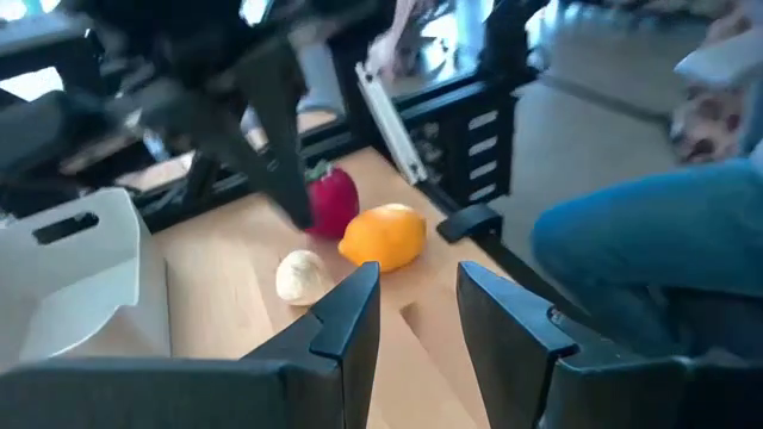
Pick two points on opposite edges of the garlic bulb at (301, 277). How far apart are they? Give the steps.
True span ≈ 4.3 cm
Edges: (279, 296), (322, 261)
Apparent span = sqrt((322 - 279)^2 + (296 - 261)^2) = 55 px
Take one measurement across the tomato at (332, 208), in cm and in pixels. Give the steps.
True span ≈ 7.0 cm
Edges: (331, 240), (335, 167)
Apparent span = sqrt((335 - 331)^2 + (240 - 167)^2) = 73 px
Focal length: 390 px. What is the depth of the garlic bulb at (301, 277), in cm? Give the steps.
Distance from the camera = focal length * true span / apparent span = 390 * 4.3 / 55 = 30.5 cm
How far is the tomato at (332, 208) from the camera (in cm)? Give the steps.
Distance from the camera = focal length * true span / apparent span = 390 * 7.0 / 73 = 37.4 cm
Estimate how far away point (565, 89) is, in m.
1.898
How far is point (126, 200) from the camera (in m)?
0.370
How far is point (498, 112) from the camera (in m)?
0.513
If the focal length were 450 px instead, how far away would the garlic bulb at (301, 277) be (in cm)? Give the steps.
Distance from the camera = focal length * true span / apparent span = 450 * 4.3 / 55 = 35.2 cm
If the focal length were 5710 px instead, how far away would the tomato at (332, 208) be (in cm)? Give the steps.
Distance from the camera = focal length * true span / apparent span = 5710 * 7.0 / 73 = 547.5 cm
